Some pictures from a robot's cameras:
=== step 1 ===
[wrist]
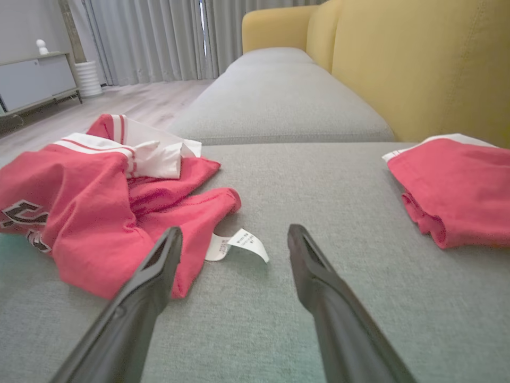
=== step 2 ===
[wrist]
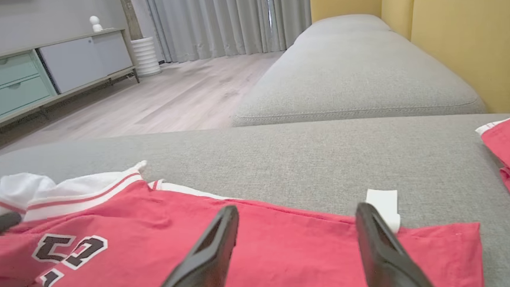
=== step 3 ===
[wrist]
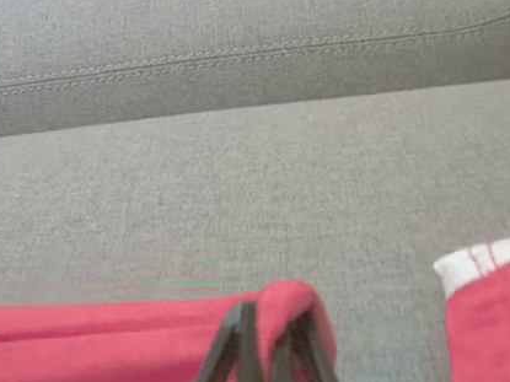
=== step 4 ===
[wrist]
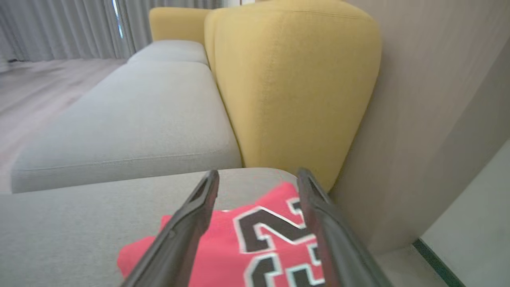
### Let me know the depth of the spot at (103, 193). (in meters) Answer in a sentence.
The camera is 0.32 metres from the spot at (103, 193).

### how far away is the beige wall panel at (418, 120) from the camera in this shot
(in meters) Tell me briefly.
0.38 metres, roughly.

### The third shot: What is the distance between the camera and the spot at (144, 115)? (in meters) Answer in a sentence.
Its depth is about 0.43 metres.

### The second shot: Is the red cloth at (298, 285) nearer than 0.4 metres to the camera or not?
yes

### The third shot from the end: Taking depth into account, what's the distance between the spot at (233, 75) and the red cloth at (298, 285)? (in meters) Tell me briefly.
About 2.69 metres.

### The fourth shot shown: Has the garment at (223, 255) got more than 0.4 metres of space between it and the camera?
no

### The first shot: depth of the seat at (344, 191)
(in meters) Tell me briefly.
Close to 0.28 metres.

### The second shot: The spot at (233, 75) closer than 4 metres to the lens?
yes

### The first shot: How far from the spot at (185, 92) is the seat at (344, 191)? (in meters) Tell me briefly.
Somewhere around 2.88 metres.

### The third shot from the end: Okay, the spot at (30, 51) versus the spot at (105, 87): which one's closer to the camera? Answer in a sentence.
I'd say the spot at (30, 51).

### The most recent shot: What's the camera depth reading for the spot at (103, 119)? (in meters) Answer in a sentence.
Its depth is about 0.54 metres.

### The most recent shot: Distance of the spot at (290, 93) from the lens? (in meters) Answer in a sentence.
Its depth is about 0.41 metres.

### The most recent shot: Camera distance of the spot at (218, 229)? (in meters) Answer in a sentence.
The camera is 0.23 metres from the spot at (218, 229).

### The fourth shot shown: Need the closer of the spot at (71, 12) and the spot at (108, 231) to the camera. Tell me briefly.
The spot at (108, 231), I think.

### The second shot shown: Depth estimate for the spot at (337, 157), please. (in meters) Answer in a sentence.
The depth is 0.31 metres.

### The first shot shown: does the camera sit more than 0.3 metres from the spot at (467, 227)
no

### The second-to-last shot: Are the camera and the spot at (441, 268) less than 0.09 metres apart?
no

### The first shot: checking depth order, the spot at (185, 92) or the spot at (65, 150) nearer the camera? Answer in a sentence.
The spot at (65, 150) sits closer.

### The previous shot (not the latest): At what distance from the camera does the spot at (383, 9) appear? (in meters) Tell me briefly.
Close to 0.42 metres.

